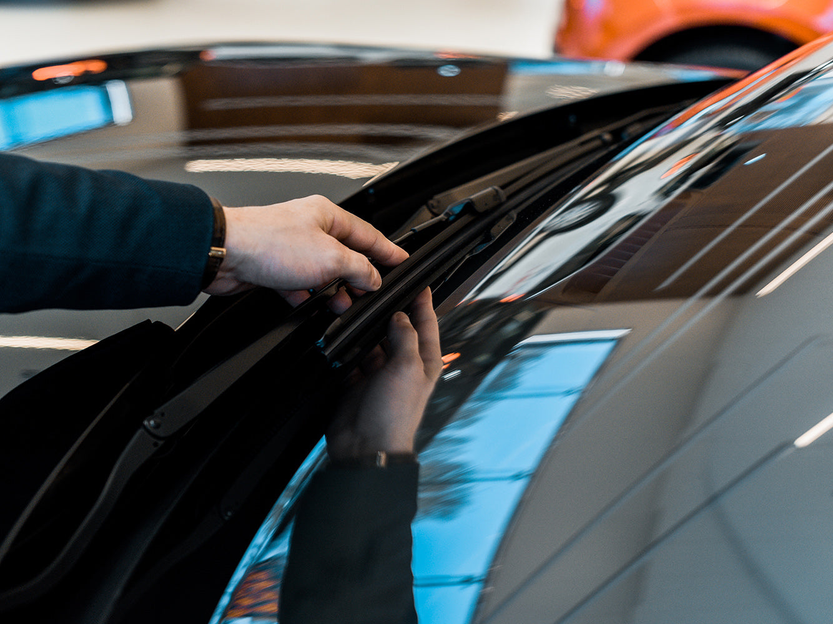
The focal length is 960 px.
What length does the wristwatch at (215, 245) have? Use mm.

65 mm

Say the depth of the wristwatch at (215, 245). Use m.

0.72 m

